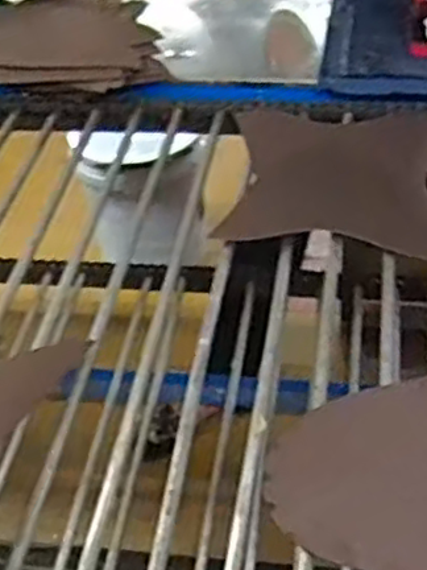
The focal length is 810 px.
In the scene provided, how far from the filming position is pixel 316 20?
1288 mm

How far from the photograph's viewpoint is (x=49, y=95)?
3.704 ft

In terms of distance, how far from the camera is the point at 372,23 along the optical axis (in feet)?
3.946

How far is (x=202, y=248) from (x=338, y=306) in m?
0.169

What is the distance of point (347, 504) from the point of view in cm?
64.3

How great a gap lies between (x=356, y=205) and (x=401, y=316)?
0.180m

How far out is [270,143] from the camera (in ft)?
3.279

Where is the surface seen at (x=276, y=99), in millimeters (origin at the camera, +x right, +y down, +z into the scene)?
(84, -243, 1100)

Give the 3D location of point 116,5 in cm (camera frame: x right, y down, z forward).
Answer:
(-14.3, -41.3, 126.5)

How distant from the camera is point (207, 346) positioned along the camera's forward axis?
77.8 cm

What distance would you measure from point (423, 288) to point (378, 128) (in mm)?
253

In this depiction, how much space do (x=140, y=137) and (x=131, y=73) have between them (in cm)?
9.3

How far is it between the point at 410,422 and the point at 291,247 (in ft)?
0.853

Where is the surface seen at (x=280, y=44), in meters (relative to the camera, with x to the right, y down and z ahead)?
(0.100, -0.351, 1.231)

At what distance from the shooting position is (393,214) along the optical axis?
2.970ft

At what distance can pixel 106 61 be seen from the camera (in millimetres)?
1132

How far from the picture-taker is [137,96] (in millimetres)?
1110
